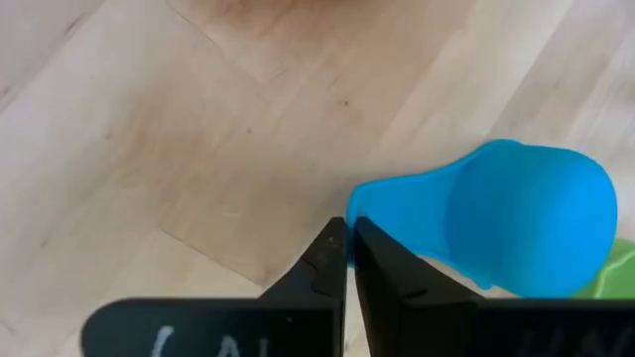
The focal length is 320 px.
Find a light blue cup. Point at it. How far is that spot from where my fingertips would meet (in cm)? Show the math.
Where the fingertips would meet: pixel (349, 237), depth ≈ 11.0 cm
Light blue cup: pixel (508, 213), depth ≈ 12.0 cm
Ahead = object depth - fingertip depth = 12.0 - 11.0 = 1.0 cm
Right of the fingertips ≈ 6.1 cm
Down from the fingertips ≈ -0.7 cm
Straight-line distance = √(ahead² + right² + down²) = √(1.0² + 6.1² + (-0.7)²) = 6.2 cm
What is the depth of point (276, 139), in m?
0.104
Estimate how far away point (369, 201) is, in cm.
12.1
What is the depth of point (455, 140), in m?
0.136
